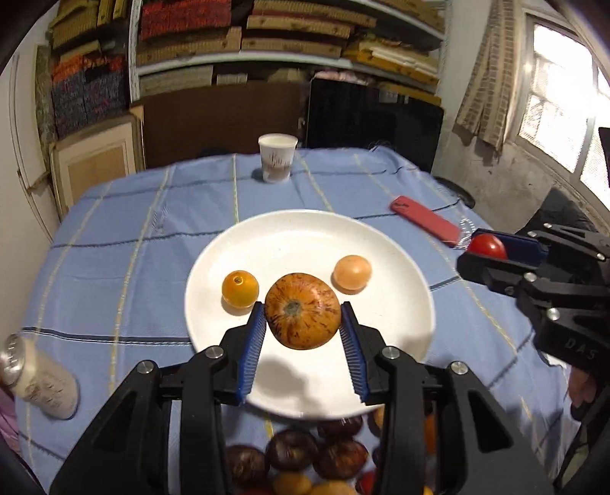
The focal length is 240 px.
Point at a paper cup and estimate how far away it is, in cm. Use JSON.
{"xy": [276, 146], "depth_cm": 38.1}
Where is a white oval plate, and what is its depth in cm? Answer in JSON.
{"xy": [295, 384], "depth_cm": 17.9}
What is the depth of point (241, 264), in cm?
26.8
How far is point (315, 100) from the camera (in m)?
1.01
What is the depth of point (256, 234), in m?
0.29
